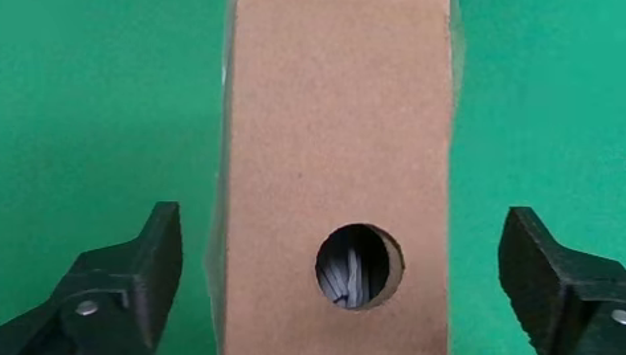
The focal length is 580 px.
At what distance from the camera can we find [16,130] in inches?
15.09

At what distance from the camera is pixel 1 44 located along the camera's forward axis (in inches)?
15.39

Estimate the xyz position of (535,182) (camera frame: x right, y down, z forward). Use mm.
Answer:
(154, 3, 400)

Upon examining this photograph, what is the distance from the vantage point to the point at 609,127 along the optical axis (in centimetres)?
40.6

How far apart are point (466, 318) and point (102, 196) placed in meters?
0.258

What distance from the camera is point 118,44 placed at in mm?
390

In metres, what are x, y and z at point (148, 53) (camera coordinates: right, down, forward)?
(-0.110, -0.083, 0.389)

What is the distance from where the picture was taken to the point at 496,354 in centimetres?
39.2

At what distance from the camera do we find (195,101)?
1.266ft

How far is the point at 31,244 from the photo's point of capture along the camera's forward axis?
373mm

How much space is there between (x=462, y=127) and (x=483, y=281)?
107 mm

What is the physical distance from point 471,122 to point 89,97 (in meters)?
0.261

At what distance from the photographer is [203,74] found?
15.29 inches

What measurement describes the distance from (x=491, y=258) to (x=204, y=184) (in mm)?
201

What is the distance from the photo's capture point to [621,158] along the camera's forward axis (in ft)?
1.326

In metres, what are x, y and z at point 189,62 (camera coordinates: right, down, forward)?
(-0.083, -0.077, 0.389)

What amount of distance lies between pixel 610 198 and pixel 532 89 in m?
0.093

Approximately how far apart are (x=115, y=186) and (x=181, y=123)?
60 mm
